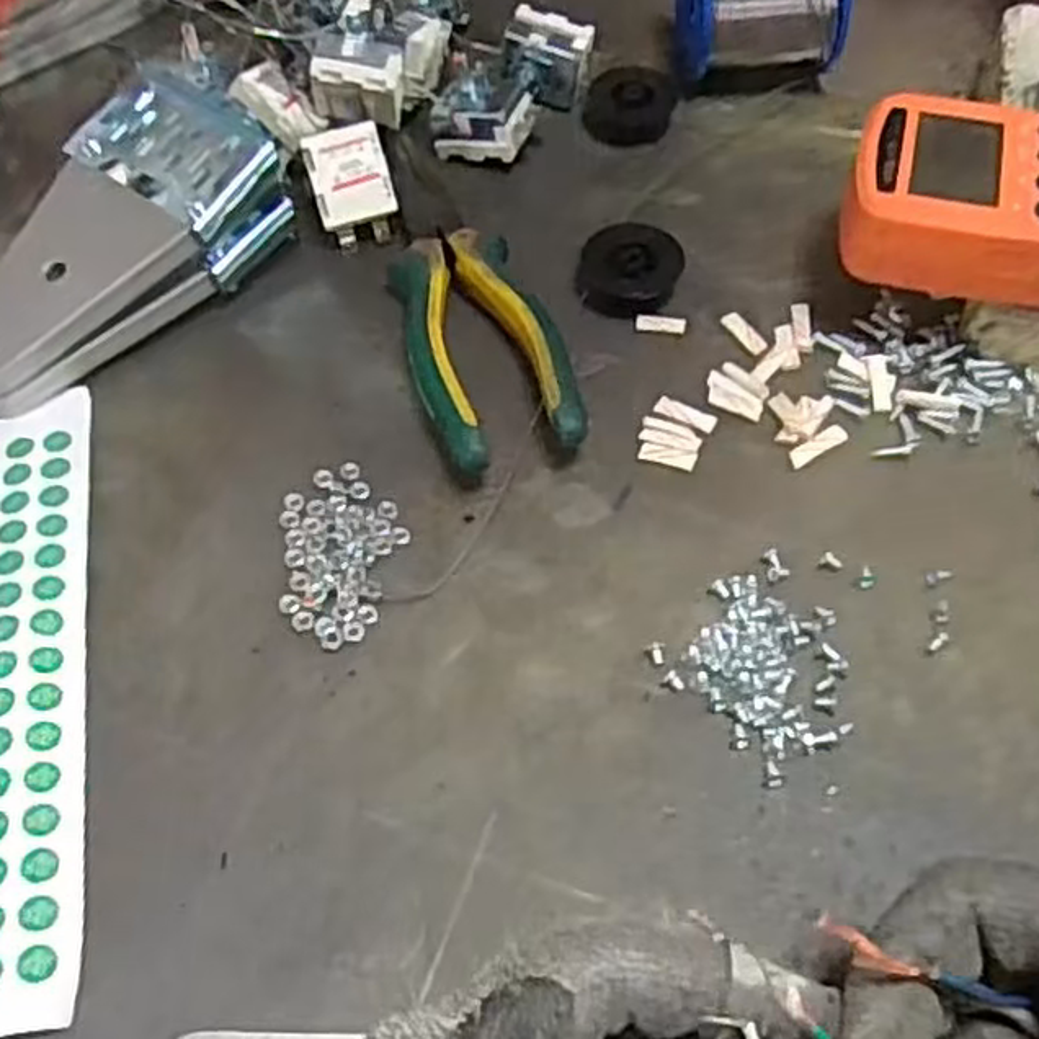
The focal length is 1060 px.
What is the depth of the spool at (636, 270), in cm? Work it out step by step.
Edge pixels: (574, 270), (683, 270)
Real span across the line of sight ≈ 4.2 cm
Span in pixels = 683 - 574 = 109 px
Distance from the camera = focal length × real span / span in pixels = 1060 × 4.2 / 109 = 40.8 cm
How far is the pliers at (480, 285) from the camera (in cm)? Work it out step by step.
Edge pixels: (400, 133), (572, 457)
Real span across the line of sight ≈ 14.0 cm
Span in pixels = √((572 - 400)² + (457 - 133)²) = 367 px
Distance from the camera = focal length × real span / span in pixels = 1060 × 14.0 / 367 = 40.4 cm
